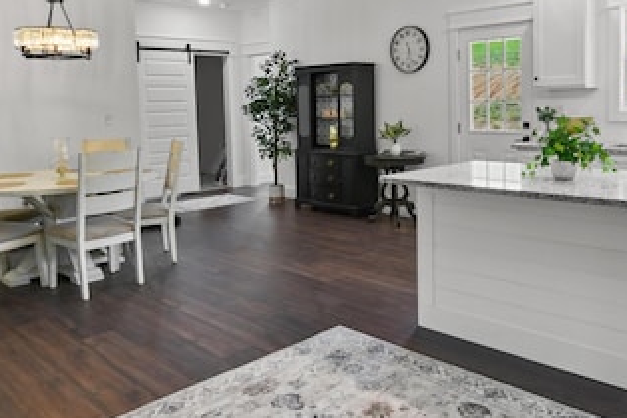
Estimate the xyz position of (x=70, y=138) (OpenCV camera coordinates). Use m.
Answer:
(-2.48, -0.76, 6.12)

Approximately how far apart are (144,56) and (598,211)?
6.54 metres

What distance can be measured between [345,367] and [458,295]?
70cm

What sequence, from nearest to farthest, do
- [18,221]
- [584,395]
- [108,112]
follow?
1. [584,395]
2. [18,221]
3. [108,112]

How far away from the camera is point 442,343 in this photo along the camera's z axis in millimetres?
3050

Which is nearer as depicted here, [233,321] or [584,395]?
[584,395]

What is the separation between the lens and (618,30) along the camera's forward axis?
4376mm

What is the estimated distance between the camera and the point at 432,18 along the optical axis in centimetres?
576

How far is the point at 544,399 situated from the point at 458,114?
3.75 m

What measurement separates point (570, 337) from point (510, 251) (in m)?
0.46

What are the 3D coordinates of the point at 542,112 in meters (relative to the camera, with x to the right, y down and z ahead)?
(1.22, -0.51, 2.91)

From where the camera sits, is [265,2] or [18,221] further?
[265,2]

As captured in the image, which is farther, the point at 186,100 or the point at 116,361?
the point at 186,100

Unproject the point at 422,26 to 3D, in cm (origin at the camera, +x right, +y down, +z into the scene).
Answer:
(118, -195, 587)

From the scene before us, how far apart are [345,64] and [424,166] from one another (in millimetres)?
1469

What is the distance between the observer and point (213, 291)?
4.09 meters

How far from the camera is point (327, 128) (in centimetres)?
683

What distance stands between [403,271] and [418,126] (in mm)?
2321

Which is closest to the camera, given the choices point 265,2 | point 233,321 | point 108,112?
point 233,321

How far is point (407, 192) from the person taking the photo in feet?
20.0

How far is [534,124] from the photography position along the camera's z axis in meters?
5.11

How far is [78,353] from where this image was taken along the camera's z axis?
322 cm

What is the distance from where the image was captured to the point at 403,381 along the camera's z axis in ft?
8.88
